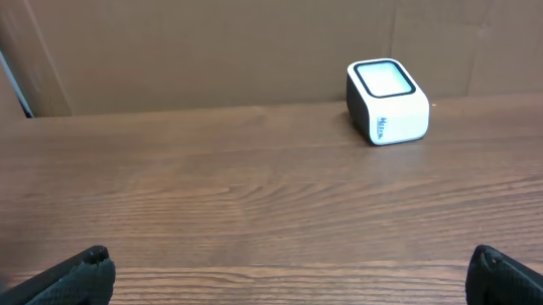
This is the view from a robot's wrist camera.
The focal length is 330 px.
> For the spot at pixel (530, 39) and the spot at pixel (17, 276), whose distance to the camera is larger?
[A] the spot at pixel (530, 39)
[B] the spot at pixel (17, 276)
[A]
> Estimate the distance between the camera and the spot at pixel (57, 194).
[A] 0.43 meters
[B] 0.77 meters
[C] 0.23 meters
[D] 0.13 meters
[A]
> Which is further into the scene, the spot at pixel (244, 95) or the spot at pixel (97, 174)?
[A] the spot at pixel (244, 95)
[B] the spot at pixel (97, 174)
[A]
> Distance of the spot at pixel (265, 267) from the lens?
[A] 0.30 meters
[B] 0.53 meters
[A]
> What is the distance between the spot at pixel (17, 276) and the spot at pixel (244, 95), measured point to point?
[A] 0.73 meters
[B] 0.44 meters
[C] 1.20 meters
[B]
